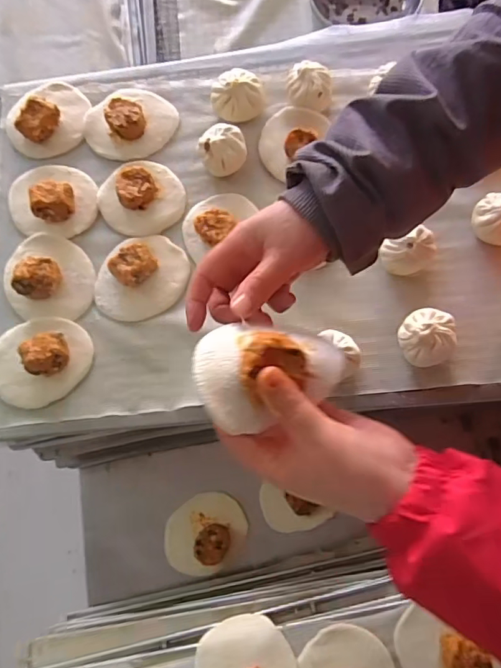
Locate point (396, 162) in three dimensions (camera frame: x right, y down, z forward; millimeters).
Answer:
(100, -116, 325)

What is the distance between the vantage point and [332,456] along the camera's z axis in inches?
11.42

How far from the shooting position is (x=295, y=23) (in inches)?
27.11

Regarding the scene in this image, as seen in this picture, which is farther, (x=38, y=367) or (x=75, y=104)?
(x=75, y=104)

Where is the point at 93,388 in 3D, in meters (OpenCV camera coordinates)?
(-0.155, 0.055, 0.519)

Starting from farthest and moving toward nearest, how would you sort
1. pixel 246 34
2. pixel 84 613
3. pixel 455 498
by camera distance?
pixel 246 34, pixel 84 613, pixel 455 498

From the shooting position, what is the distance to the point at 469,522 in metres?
0.267

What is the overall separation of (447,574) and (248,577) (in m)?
0.333

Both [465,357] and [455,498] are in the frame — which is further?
[465,357]

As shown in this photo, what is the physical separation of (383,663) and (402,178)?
433 millimetres

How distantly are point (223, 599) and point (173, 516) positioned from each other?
115 millimetres

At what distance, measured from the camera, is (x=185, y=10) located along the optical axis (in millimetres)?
709

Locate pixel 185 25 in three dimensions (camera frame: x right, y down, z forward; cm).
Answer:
(-8.8, -43.5, 70.6)

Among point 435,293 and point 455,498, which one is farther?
point 435,293

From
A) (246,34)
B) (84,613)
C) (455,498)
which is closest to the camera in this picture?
(455,498)

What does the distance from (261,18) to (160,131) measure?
10.46 inches

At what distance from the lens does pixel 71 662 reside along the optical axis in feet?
1.633

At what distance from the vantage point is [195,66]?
60.3 centimetres

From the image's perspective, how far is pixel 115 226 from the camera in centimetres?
55.5

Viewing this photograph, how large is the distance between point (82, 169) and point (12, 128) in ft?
0.285

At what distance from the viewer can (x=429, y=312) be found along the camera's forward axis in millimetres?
469

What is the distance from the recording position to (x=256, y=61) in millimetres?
592

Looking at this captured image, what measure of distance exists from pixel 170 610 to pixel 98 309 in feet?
1.059
